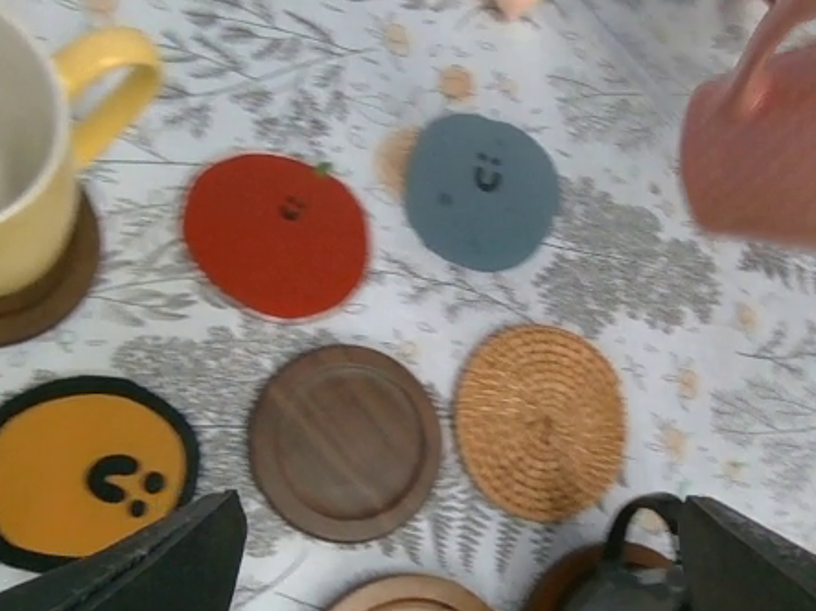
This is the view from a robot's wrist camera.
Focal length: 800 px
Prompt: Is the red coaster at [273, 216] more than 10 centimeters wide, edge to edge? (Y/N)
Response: N

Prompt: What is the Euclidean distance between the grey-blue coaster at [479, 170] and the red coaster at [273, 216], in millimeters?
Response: 112 millimeters

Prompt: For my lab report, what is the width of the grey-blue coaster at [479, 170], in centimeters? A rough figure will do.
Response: 8 centimeters

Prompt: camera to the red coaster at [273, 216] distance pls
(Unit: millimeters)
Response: 362 millimeters

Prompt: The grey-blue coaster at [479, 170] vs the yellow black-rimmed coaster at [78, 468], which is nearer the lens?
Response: the yellow black-rimmed coaster

